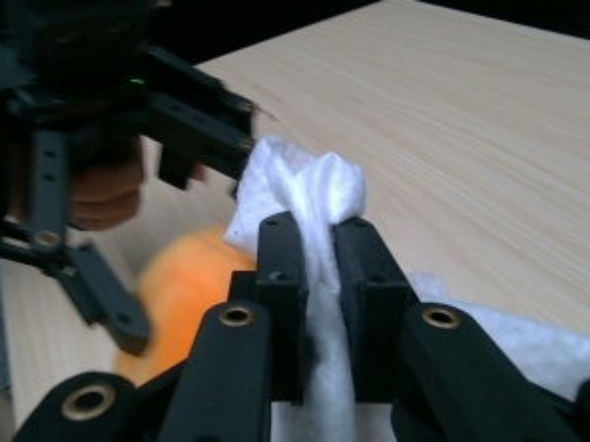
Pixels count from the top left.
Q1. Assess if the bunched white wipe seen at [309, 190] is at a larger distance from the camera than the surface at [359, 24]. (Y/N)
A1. N

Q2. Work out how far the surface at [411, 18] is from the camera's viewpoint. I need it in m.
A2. 0.583 m

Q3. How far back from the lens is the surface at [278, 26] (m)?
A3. 0.835 m

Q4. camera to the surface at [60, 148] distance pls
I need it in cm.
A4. 15.4 cm

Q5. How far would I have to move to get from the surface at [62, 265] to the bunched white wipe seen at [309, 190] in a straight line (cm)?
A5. 8.3 cm

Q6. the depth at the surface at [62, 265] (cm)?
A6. 13.6 cm

